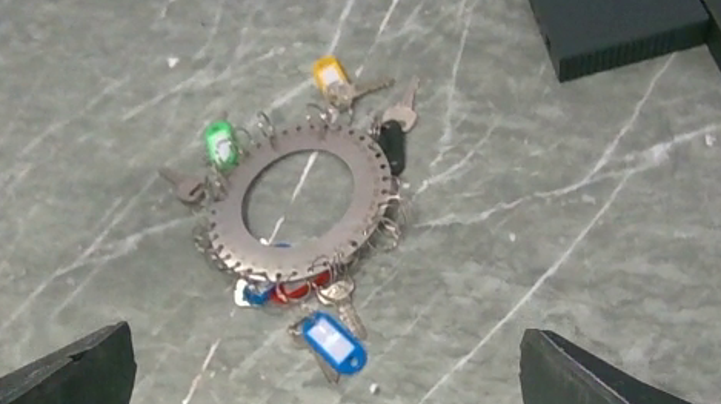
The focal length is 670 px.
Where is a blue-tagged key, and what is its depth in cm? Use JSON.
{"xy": [325, 334], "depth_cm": 42.9}
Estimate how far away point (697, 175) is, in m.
0.42
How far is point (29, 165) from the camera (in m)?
0.59
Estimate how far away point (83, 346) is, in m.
0.13
